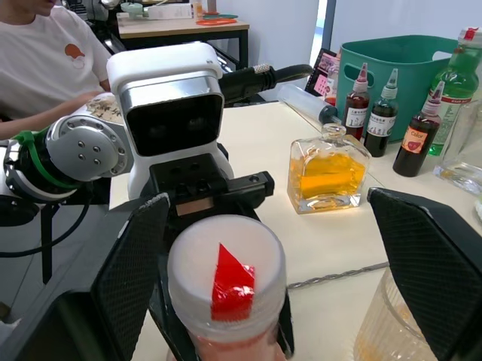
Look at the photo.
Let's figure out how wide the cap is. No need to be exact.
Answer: roughly 37 mm
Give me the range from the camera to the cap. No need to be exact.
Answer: roughly 87 mm
